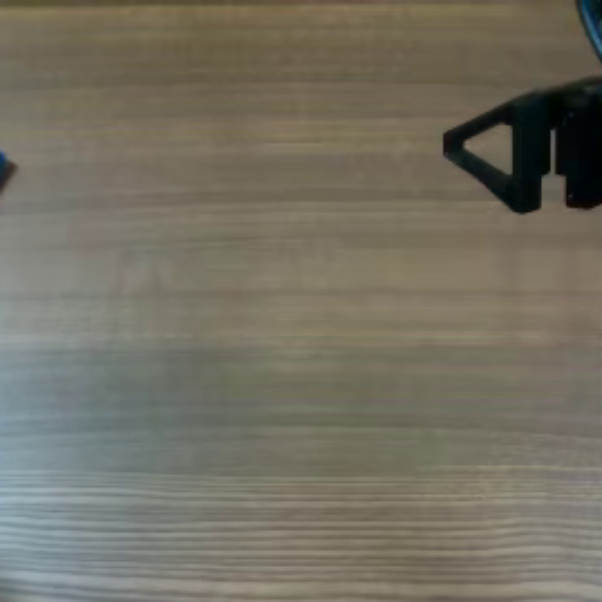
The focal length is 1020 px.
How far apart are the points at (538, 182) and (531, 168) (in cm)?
1.8
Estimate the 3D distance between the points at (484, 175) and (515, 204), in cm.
3.6
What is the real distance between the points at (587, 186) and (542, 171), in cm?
2.6
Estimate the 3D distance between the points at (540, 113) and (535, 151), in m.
0.02
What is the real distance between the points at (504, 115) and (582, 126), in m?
0.04
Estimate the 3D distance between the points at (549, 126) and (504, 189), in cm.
4.4
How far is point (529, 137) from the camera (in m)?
0.57
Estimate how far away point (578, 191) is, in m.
0.58
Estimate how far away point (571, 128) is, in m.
0.57
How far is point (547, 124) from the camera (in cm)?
57.1
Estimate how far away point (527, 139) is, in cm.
56.9
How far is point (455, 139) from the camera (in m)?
0.63
